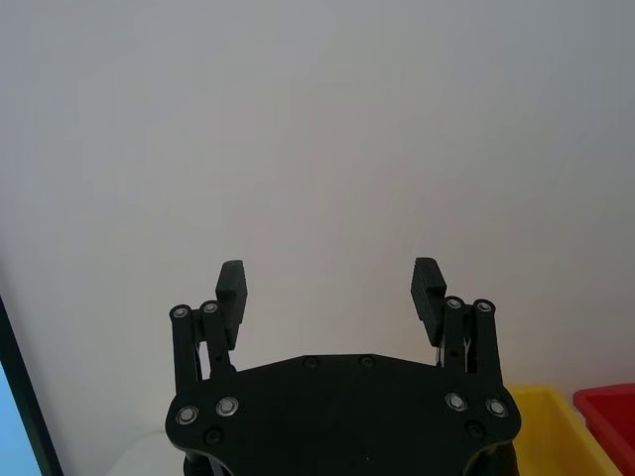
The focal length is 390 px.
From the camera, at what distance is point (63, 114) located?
405mm

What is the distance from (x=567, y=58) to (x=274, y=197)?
32.0cm

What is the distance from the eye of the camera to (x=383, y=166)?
41.3 centimetres

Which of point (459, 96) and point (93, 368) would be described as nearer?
point (459, 96)

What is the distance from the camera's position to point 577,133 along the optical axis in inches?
15.37

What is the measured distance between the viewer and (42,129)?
0.410 metres

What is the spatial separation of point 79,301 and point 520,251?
52.0 cm

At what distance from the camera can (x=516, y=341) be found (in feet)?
1.481

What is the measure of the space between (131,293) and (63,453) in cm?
24.4

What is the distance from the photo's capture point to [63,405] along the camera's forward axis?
1.638 feet

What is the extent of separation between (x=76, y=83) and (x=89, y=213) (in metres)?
0.138

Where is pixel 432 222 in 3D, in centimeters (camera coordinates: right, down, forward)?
(12.6, -1.0, 43.7)

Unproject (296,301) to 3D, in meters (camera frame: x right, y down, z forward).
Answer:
(-0.027, 0.082, 0.460)

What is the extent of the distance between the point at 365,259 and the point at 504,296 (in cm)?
16.4

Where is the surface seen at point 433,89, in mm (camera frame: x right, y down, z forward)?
(113, -142, 387)

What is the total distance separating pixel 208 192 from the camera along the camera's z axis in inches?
16.80

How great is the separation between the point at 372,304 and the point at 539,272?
0.192 m

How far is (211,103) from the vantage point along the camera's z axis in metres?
0.399

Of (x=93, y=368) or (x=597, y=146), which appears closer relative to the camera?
(x=597, y=146)

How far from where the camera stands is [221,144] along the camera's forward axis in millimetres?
411
